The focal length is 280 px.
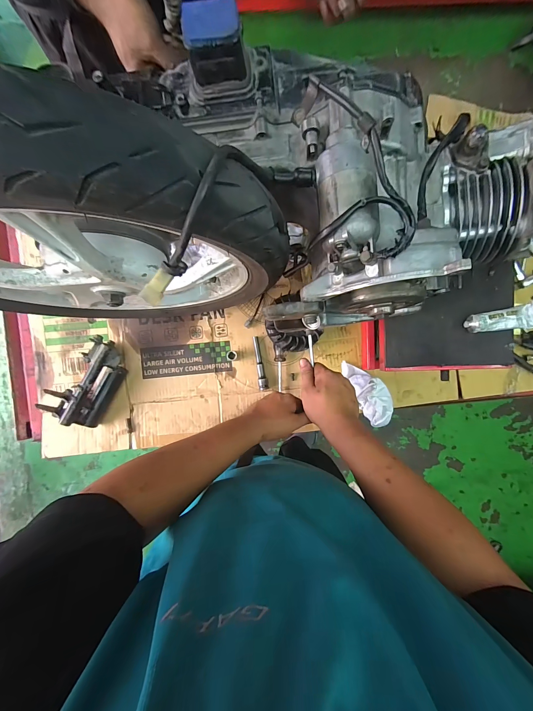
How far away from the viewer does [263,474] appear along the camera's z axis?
333 mm

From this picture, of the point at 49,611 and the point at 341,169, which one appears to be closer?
the point at 49,611

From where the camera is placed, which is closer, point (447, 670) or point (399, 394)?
point (447, 670)

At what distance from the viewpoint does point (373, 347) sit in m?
0.612

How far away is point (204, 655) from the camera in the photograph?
0.130 m

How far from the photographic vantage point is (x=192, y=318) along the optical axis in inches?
26.19

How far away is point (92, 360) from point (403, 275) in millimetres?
590

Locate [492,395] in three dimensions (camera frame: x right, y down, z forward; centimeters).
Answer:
(53.1, 9.7, 63.2)

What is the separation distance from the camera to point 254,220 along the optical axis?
28.5cm

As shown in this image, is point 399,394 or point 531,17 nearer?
point 399,394

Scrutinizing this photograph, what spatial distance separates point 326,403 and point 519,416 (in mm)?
1471

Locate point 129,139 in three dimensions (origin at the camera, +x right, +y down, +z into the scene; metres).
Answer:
(-0.089, -0.141, 0.203)

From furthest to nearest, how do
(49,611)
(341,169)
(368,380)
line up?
(368,380) > (341,169) > (49,611)

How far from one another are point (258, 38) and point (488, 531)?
2525mm

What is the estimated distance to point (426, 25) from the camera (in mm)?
1370

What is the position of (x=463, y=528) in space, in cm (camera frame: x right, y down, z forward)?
(21.0, 18.4, 27.9)

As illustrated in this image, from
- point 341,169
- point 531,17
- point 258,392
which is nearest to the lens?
point 341,169

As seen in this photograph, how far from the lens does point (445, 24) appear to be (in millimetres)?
1353

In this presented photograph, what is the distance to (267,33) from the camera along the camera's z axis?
130.1cm

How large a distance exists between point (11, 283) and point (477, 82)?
82.91 inches

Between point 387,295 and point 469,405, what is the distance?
1.352 metres

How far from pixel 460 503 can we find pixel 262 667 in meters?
1.643

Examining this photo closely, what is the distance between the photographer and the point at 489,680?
0.149m
